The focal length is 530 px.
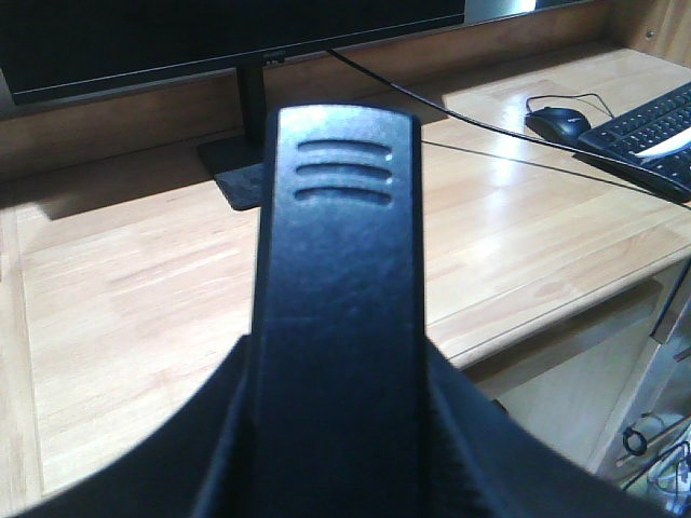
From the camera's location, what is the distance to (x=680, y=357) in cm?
82.9

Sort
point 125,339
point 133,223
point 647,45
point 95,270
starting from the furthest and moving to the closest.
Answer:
point 647,45, point 133,223, point 95,270, point 125,339

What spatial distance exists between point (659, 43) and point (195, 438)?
3.930ft

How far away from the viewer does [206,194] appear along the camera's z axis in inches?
26.38

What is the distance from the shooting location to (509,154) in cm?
72.9

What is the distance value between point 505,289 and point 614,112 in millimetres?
476

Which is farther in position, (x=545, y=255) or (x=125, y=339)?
(x=545, y=255)

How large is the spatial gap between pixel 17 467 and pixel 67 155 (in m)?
0.47

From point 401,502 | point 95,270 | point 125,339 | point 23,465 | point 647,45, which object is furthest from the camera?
point 647,45

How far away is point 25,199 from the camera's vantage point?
2.207ft

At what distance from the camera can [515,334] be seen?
1.552ft

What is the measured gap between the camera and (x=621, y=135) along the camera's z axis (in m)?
0.70

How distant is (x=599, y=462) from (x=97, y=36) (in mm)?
1007

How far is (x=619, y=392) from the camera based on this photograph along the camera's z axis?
0.86 m

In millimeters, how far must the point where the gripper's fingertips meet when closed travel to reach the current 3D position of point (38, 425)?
379

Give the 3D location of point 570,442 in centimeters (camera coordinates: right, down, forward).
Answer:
(42.5, 36.7, 94.4)

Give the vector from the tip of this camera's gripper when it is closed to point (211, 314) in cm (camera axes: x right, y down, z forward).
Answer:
(-11.1, 4.4, 37.7)

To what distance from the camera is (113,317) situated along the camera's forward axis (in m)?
0.50

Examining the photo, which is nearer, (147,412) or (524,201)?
(147,412)

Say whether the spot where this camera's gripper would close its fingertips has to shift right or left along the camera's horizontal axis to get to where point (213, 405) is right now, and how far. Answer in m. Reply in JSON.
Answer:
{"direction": "left", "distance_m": 0.020}

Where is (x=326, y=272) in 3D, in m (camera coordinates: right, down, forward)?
(-0.001, 0.007, 0.098)

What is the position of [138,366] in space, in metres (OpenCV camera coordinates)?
(-0.161, 0.110, 0.450)

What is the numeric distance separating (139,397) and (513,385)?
0.35 meters

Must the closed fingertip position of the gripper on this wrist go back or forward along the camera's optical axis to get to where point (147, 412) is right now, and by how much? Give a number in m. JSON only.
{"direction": "forward", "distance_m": 0.293}

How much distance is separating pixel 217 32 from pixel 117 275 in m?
0.27

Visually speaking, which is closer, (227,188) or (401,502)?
(401,502)

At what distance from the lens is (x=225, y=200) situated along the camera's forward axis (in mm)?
657
